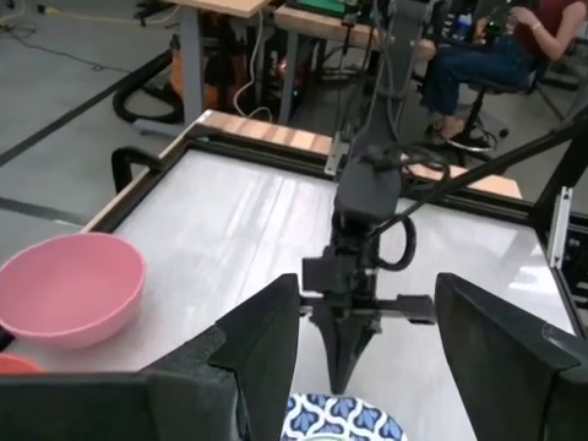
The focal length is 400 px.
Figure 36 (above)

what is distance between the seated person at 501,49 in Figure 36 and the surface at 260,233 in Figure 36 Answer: Looks like 2.17 m.
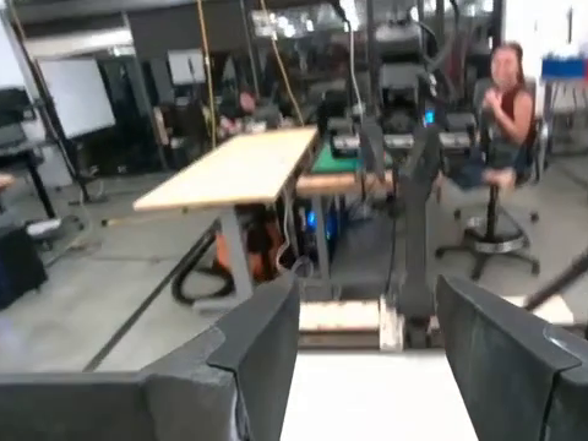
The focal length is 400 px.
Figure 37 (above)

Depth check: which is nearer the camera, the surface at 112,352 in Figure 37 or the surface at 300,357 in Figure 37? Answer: Looks like the surface at 300,357 in Figure 37.
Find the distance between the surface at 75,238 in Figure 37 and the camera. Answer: 4.41 m or so.
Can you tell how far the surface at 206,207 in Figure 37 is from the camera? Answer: I'd say 2.10 m.
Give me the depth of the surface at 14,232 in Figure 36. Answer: It's about 1.95 m away.
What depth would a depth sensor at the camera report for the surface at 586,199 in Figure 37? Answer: Maybe 3.64 m.
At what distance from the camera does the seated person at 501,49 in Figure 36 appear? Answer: Estimated at 2.16 m.
